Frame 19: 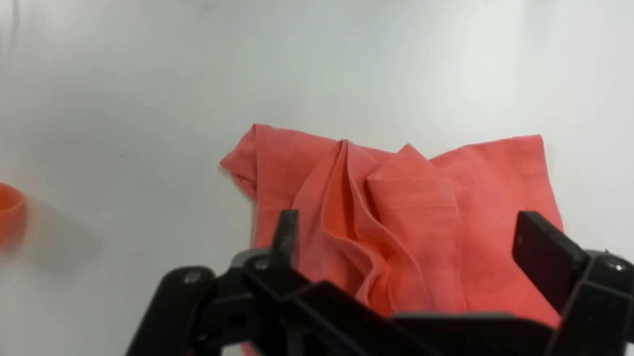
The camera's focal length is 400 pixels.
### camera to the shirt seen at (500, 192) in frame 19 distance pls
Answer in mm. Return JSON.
{"result_mm": 283}

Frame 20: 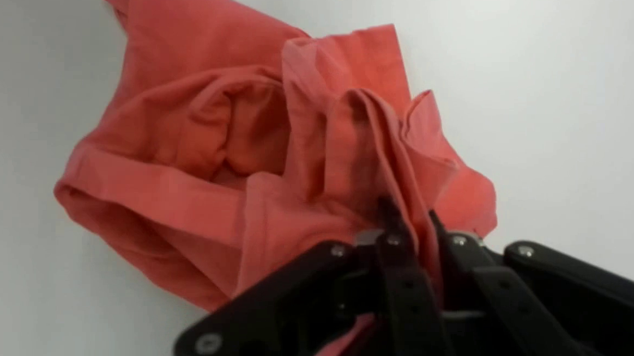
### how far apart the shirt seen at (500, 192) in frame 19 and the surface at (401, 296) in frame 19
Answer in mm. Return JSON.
{"result_mm": 104}

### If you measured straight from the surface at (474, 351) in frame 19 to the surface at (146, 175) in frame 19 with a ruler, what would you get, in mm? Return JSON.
{"result_mm": 283}

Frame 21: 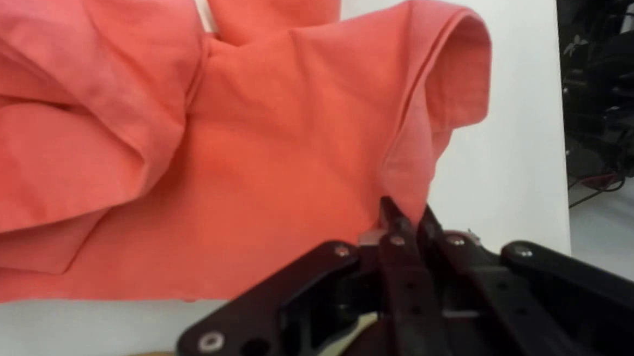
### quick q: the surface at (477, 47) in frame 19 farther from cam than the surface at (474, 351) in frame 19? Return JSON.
{"result": true}

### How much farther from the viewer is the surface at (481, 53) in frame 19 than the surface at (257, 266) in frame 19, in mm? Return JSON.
{"result_mm": 178}

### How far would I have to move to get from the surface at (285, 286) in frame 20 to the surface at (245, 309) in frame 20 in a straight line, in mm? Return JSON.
{"result_mm": 12}

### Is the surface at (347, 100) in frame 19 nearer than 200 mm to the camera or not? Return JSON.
{"result": false}

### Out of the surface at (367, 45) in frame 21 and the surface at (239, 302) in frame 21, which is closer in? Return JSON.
{"result": "surface at (239, 302) in frame 21"}

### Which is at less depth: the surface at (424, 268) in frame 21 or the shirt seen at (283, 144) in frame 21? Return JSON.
{"result": "surface at (424, 268) in frame 21"}

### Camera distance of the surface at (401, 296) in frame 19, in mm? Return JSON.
{"result_mm": 261}

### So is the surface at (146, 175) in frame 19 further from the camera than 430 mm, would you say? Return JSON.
{"result": false}

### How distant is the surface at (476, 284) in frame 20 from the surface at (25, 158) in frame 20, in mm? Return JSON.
{"result_mm": 363}

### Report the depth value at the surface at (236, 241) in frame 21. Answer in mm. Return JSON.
{"result_mm": 213}

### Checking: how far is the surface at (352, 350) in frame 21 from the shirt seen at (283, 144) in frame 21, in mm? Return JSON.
{"result_mm": 128}

